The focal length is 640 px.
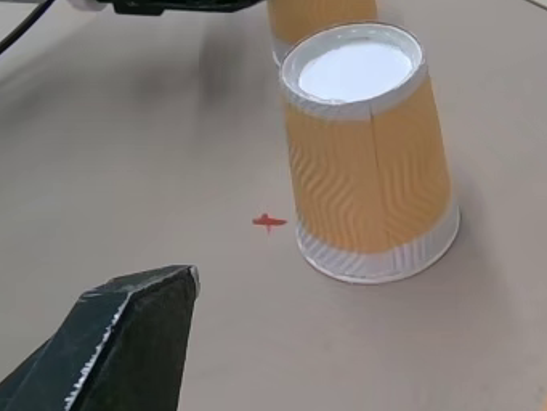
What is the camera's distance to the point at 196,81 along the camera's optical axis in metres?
0.421

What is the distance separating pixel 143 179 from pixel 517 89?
0.215 metres

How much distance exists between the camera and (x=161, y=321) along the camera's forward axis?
3.38 inches

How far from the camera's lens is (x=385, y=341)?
25.0 centimetres

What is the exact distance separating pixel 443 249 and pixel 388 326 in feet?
0.149

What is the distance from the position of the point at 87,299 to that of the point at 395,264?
0.203 meters

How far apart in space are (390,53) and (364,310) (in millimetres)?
104

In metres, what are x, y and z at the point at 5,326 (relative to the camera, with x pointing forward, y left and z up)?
(0.305, 0.124, -0.057)

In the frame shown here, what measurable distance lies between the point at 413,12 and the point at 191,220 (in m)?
0.221

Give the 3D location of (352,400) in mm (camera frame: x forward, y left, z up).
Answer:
(235, -30, -74)

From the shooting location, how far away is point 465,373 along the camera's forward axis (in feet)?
0.757

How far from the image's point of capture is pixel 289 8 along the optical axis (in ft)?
1.182

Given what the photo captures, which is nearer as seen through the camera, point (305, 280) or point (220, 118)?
point (305, 280)

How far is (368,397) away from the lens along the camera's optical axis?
233 mm

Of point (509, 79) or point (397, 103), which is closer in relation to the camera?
point (397, 103)

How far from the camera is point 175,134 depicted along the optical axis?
1.266ft

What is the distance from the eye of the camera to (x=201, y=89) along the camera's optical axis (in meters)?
0.413

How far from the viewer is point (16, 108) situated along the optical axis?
0.436 m

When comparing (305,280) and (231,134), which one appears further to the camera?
(231,134)

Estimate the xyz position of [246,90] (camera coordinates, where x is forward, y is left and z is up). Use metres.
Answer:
(0.402, 0.016, 0.070)

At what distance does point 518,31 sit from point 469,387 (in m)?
0.255
